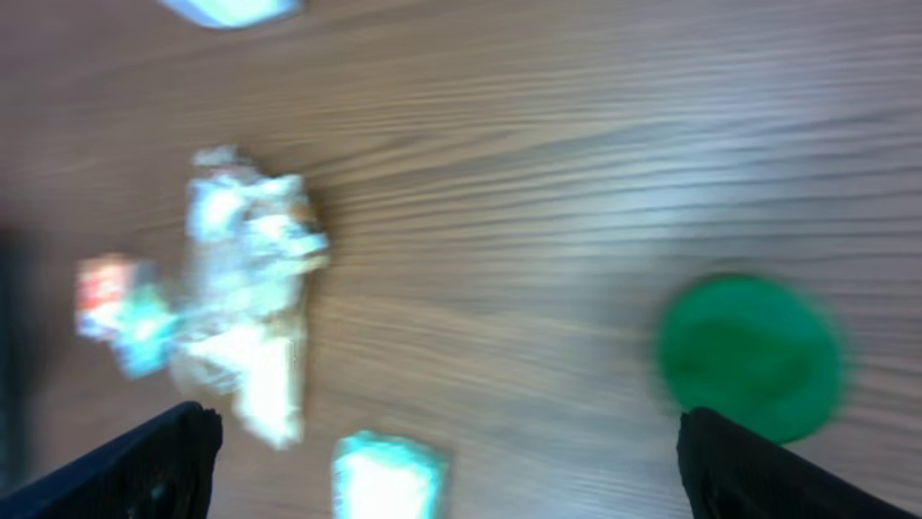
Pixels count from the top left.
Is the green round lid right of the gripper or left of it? right
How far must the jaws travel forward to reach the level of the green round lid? 5.3in
